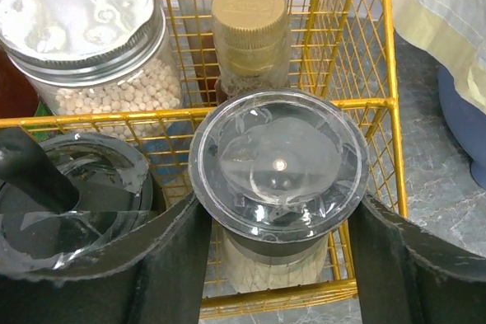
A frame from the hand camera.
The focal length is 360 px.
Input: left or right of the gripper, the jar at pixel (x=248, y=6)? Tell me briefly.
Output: Looks like left.
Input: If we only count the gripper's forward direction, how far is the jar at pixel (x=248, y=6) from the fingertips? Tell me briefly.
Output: 0.045 metres forward.
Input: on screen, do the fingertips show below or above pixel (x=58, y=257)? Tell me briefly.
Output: The fingertips appear above pixel (x=58, y=257) in the picture.
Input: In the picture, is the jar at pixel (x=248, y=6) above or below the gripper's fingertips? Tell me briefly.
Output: In the picture, the jar at pixel (x=248, y=6) is above the gripper's fingertips.
